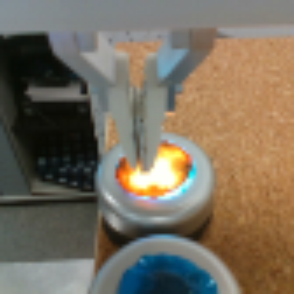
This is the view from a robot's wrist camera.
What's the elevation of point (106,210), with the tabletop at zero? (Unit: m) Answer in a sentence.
Point (106,210) is 0.028 m above the tabletop.
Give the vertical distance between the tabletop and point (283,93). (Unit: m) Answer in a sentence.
Relative to the tabletop, the height of point (283,93) is 0.000 m.
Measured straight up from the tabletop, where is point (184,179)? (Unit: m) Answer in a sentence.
Point (184,179) is 0.042 m above the tabletop.
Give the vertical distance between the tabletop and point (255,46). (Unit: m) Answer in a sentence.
Point (255,46) is 0.000 m above the tabletop.
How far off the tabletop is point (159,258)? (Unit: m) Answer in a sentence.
Relative to the tabletop, the height of point (159,258) is 0.045 m.
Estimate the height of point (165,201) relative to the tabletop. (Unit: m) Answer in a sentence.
Measured up from the tabletop, point (165,201) is at 0.040 m.
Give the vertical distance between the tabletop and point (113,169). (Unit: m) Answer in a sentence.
Point (113,169) is 0.039 m above the tabletop.
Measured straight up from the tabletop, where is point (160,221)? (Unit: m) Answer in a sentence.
Measured up from the tabletop, point (160,221) is at 0.035 m.
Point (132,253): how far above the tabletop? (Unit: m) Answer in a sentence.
Measured up from the tabletop, point (132,253) is at 0.040 m.
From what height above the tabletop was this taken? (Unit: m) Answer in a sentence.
The lens's height over the tabletop is 0.193 m.
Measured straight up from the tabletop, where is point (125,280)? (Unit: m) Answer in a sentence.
Measured up from the tabletop, point (125,280) is at 0.045 m.
